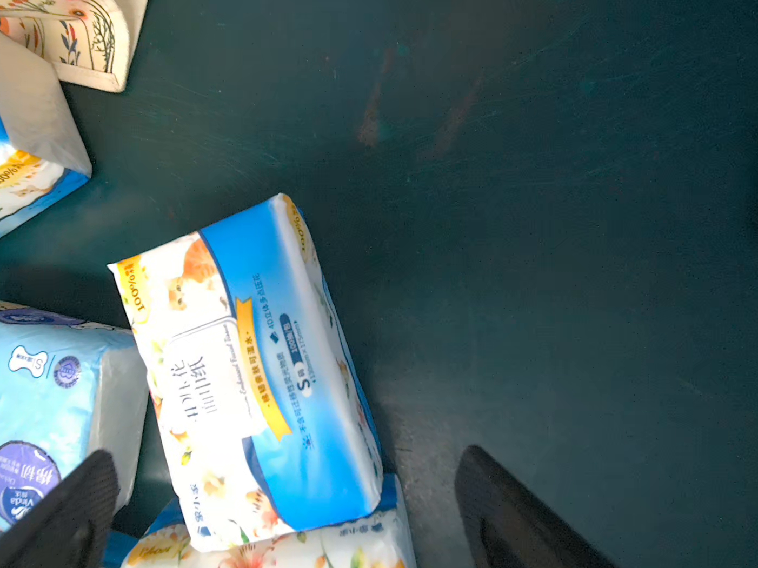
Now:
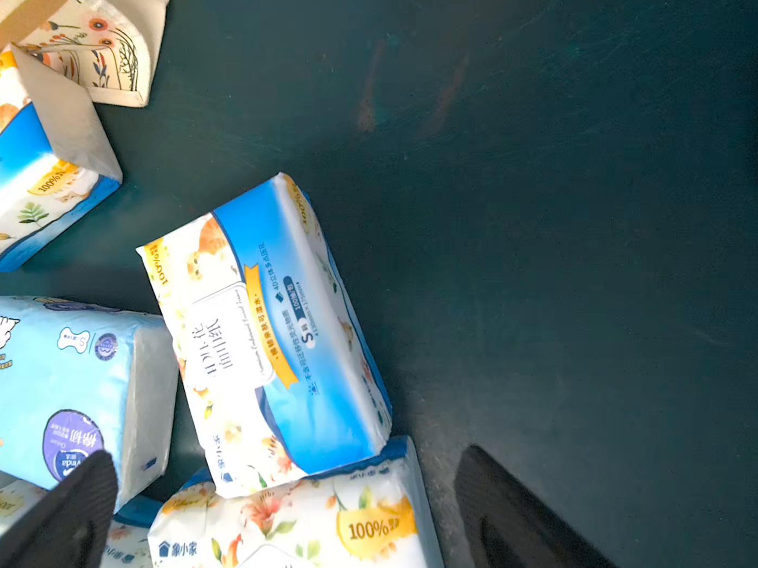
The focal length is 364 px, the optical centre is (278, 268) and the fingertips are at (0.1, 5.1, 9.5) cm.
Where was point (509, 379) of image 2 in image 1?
[499, 419]
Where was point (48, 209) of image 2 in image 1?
[1, 203]
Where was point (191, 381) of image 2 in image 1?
[167, 422]
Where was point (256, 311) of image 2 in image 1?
[247, 352]
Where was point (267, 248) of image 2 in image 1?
[263, 280]
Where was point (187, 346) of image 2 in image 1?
[164, 383]
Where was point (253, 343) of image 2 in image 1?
[242, 387]
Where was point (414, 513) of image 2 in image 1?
out of view
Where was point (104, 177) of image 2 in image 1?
[70, 171]
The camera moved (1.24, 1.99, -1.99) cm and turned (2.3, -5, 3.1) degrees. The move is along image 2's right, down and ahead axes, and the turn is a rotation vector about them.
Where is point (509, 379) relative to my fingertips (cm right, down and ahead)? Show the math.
Match in image 1: (499, 419)
Lens distortion: small
Corrected for the turn = (499, 419) rotated by (-2.3, 5, -3.1) degrees = (559, 432)
Shift in y = 432 - 379 = 53 px
Pixels from centre = 432 - 268 = 164 px
Depth = (focal length · move down - pixels from centre · move ahead) / shift = (364 · 1.99 - 164 · (-1.99)) / 53 = (724.36 - (-326.36)) / 53 = 1050.72 / 53 = 19.8 cm
Right of the camera ≈ 12.6 cm
Down from the camera ≈ 5.7 cm
Offset = (right, down, depth) - fingertips = (12.6, 5.7, 19.8) - (0.1, 5.1, 9.5) = (12.5, 0.6, 10.3) cm
Is that point where the fingertips would close? no
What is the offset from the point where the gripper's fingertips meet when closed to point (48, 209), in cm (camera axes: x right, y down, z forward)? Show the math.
Match in image 1: (1, 203)
Lens distortion: small
Corrected for the turn = (1, 203) rotated by (-2.3, 5, -3.1) degrees = (47, 235)
Shift in y = 235 - 209 = 26 px
Pixels from centre = 235 - 268 = -33 px
Depth = (focal length · move down - pixels from centre · move ahead) / shift = (364 · 1.99 - (-33) · (-1.99)) / 26 = (724.36 - 65.67) / 26 = 658.69 / 26 = 25.3 cm
Right of the camera ≈ -16.0 cm
Down from the camera ≈ -3.8 cm
Offset = (right, down, depth) - fingertips = (-16.0, -3.8, 25.3) - (0.1, 5.1, 9.5) = (-16.1, -8.9, 15.8) cm
Is that point where the fingertips would close? no
